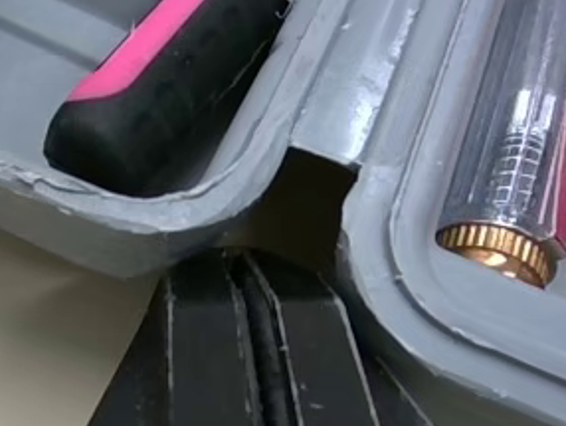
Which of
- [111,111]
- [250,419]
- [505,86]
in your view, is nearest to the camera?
[250,419]

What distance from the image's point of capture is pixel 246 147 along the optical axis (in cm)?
8.1

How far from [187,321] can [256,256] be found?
0.015m

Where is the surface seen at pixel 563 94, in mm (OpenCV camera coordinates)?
(35, -15, 103)

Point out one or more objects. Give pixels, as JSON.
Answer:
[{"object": "clear tester screwdriver", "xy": [537, 117]}]

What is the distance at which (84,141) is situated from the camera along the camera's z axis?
0.079m

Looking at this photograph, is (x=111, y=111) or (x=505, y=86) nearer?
(x=111, y=111)

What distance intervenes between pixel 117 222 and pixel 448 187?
0.116ft

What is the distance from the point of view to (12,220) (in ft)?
0.262

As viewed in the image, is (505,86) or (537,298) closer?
(537,298)

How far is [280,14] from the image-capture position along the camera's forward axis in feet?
0.327

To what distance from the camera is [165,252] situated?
0.079m

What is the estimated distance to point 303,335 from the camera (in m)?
0.070

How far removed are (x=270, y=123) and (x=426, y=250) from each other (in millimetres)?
20

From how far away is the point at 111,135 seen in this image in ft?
0.261

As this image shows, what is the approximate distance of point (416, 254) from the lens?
77 millimetres

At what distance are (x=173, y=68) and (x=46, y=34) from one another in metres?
0.029

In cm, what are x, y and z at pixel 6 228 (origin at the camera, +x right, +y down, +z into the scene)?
(-3.0, 0.2, 8.2)
